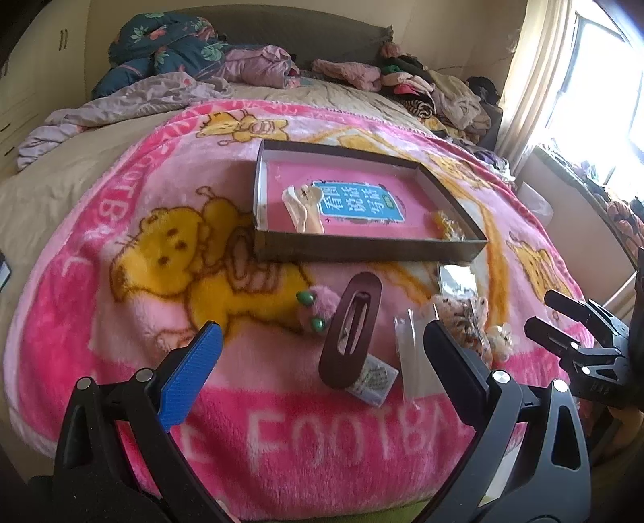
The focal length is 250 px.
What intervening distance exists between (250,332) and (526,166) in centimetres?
207.7

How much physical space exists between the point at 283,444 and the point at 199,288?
0.145 metres

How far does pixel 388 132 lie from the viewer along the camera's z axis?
67.6 cm

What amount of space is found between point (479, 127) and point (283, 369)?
6.792 feet

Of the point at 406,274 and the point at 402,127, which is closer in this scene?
the point at 406,274

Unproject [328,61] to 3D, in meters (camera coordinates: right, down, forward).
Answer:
(0.049, -1.410, 1.388)

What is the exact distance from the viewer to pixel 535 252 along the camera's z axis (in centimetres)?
40.6

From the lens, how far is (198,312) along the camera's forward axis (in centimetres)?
18.5

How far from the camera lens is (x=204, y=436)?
0.127 meters

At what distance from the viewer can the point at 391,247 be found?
0.250 m

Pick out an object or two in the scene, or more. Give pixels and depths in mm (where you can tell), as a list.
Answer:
- long brown oval hair clip [351, 330]: 183 mm
- pink cartoon-print fleece blanket [121, 322]: 154 mm
- clear plastic sleeve [411, 354]

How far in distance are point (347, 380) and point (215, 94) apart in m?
0.970

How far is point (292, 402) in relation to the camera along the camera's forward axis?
162 millimetres

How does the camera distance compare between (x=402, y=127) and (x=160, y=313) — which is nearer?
(x=160, y=313)

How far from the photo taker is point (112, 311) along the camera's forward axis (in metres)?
0.158

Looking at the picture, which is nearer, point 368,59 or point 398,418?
point 398,418

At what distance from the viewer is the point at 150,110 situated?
0.549 m

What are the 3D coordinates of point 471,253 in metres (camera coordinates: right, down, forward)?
(0.205, -0.005, 0.295)
